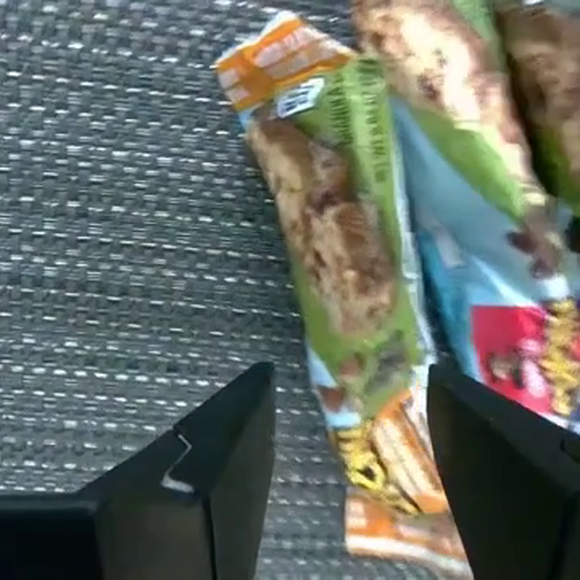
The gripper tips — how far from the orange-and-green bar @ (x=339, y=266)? It's 25 millimetres.
